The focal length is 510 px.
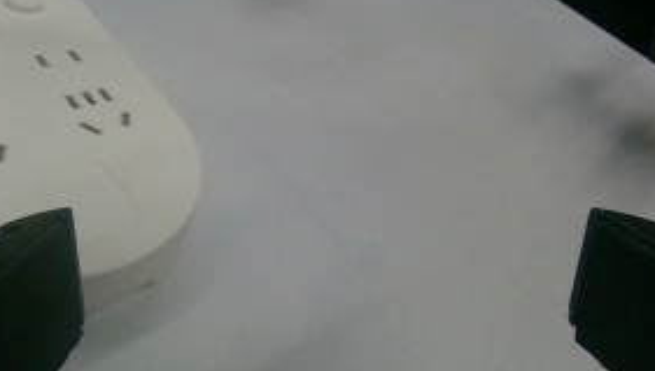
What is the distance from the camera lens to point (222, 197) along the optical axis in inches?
8.57

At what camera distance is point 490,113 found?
1.196 ft

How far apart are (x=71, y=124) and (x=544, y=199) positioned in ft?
0.878

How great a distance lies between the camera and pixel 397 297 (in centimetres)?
22.1

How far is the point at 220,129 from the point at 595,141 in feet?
0.970

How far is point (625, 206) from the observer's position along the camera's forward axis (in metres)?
0.350

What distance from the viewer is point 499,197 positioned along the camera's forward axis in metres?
0.301

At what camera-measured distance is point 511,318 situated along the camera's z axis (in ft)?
0.791

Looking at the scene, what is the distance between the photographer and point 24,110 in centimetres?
16.3

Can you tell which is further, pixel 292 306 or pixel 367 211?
pixel 367 211

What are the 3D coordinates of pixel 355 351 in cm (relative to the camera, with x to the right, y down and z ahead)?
(1.0, 6.4, 19.5)

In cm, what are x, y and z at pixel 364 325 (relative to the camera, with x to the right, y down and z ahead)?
(1.4, 5.6, 20.4)

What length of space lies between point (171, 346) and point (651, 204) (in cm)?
34.2

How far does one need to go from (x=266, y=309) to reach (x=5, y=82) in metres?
0.124

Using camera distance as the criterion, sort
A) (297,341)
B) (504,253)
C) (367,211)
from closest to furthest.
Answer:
1. (297,341)
2. (367,211)
3. (504,253)

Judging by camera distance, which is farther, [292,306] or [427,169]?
[427,169]

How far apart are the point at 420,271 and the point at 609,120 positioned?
0.286m

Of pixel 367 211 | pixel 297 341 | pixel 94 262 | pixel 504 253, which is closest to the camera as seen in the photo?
pixel 94 262

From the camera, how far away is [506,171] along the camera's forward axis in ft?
1.060

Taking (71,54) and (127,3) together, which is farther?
(127,3)

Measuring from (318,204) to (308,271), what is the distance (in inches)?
1.54

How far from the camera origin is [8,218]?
137 millimetres

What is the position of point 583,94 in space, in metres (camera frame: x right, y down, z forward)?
(0.215, -0.077, 0.449)
